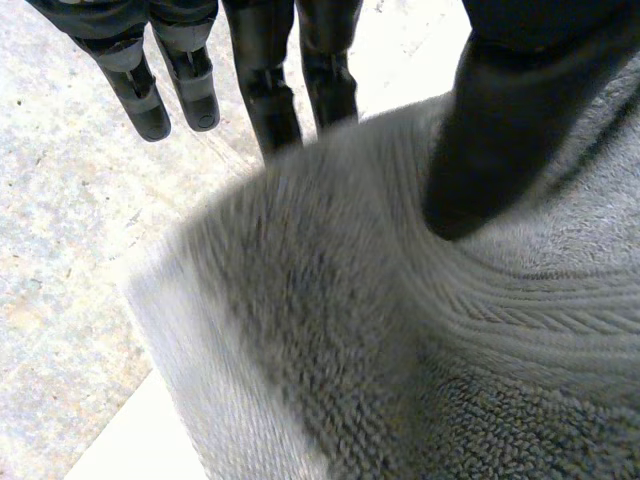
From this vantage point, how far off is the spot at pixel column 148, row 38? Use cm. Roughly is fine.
Roughly 52 cm from the viewpoint.
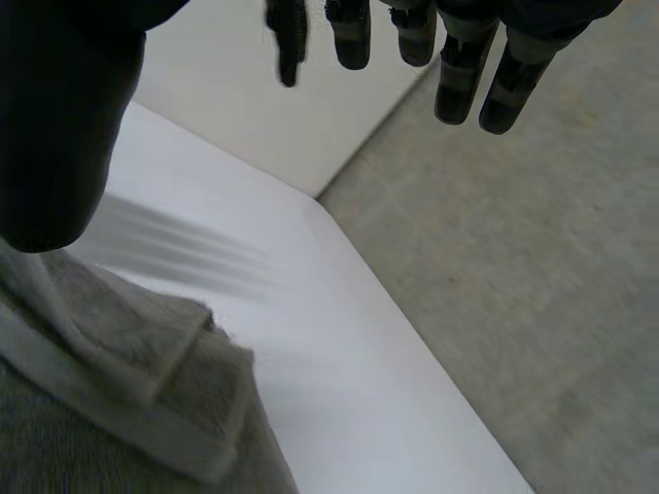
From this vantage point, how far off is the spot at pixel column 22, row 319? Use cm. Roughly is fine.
Roughly 21 cm from the viewpoint.
